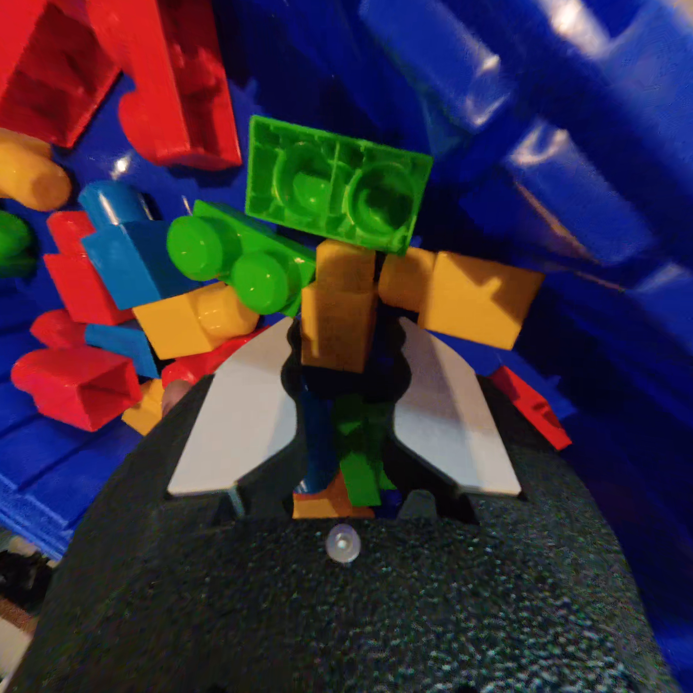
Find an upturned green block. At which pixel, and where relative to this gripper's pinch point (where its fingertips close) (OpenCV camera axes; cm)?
[337,187], offset (-0.3, -4.6, -3.7)

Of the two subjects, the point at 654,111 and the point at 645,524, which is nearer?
the point at 654,111

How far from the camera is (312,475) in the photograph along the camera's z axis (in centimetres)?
13.2

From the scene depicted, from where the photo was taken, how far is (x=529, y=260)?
0.346 feet

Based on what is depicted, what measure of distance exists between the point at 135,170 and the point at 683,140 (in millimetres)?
208

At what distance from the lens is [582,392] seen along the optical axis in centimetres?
14.8

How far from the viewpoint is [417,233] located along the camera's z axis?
0.449 feet

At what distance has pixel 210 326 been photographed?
0.482ft

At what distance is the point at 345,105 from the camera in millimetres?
123

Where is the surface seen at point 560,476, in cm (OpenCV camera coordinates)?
(4.7, 2.8, 6.3)

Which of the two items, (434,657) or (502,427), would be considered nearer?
(434,657)

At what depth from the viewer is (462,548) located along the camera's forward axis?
0.048 meters

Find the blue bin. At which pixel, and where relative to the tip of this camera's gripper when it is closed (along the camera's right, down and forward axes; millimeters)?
(562, 157), offset (34, -18, -98)

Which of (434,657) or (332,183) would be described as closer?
(434,657)

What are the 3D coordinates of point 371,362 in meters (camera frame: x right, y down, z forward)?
(0.014, 0.010, 0.169)

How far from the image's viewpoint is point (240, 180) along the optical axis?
5.68 inches

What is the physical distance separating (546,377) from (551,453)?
0.325 feet

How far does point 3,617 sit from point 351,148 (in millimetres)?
1455

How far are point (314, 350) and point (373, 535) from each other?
92 mm

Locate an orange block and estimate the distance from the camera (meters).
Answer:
(337, 318), 0.125 meters
